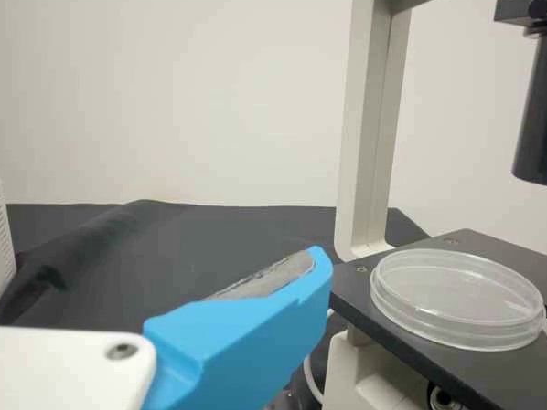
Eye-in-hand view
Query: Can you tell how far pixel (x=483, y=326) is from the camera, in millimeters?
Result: 200 mm
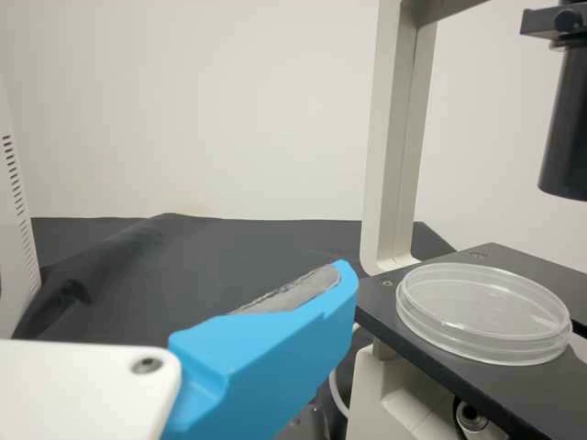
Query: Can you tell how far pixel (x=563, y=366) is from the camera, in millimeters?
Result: 200 mm
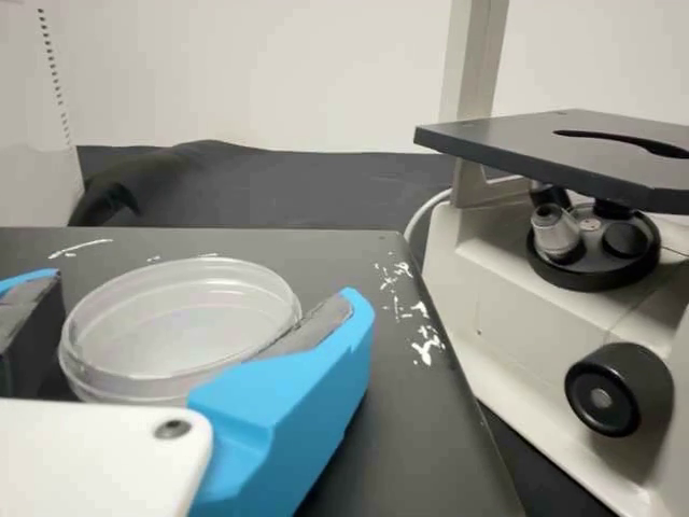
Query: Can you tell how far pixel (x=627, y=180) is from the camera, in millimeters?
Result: 202 mm
